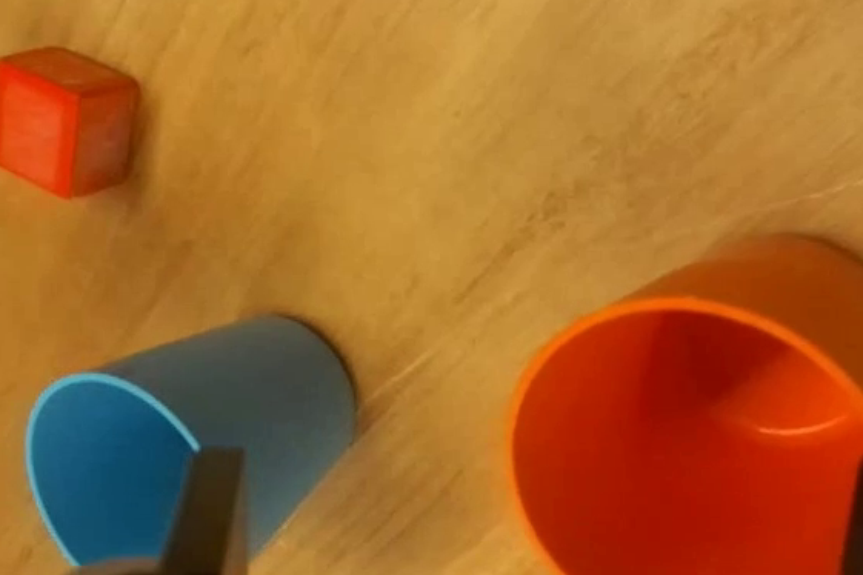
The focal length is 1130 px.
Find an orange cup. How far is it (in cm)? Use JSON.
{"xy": [682, 480], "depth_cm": 27.6}
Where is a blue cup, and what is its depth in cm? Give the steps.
Location: (289, 403)
Edge pixels: (38, 503), (356, 404)
Span in the image = √((356 - 38)² + (503 - 404)²) = 333 px
Physical span ≈ 10.2 cm
Distance from the camera = focal length × physical span / span in the image = 1130 × 10.2 / 333 = 34.6 cm
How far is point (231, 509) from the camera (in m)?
0.138
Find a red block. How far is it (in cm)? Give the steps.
Location: (63, 122)
Edge pixels: (61, 197), (70, 51)
Span in the image = √((70 - 61)² + (197 - 51)²) = 146 px
Physical span ≈ 4.8 cm
Distance from the camera = focal length × physical span / span in the image = 1130 × 4.8 / 146 = 37.2 cm
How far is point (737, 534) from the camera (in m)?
0.259
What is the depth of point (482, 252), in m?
0.321
